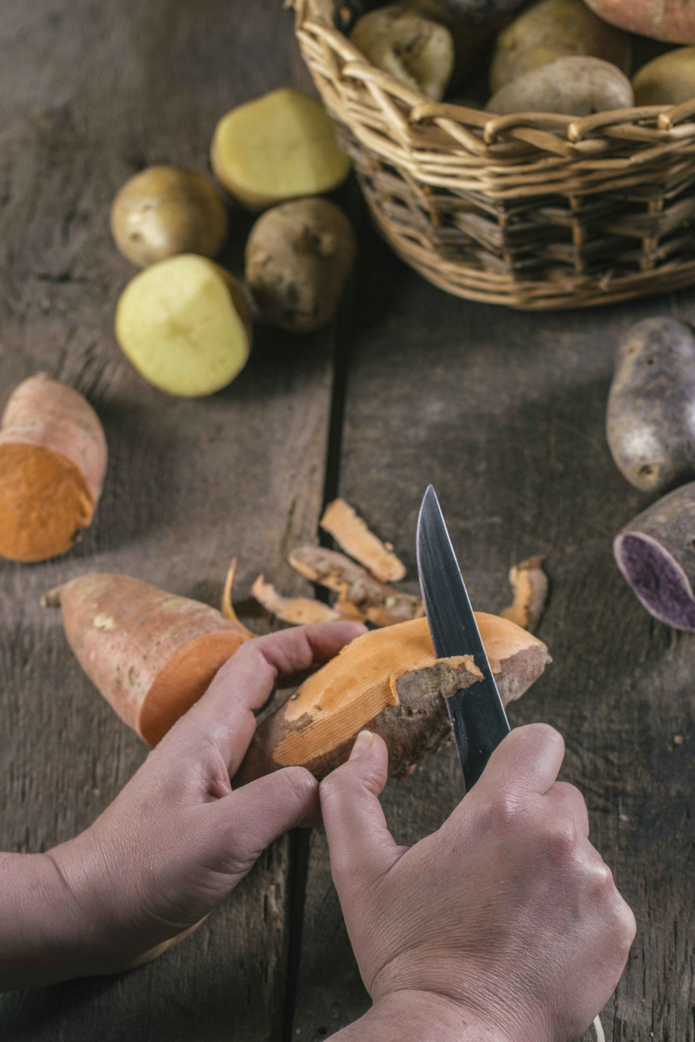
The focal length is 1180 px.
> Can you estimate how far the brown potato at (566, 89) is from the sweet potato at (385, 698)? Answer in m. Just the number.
0.307
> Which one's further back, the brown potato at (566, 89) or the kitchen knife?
brown potato
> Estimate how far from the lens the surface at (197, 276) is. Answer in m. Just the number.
0.640
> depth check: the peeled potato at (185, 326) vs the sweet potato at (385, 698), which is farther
peeled potato
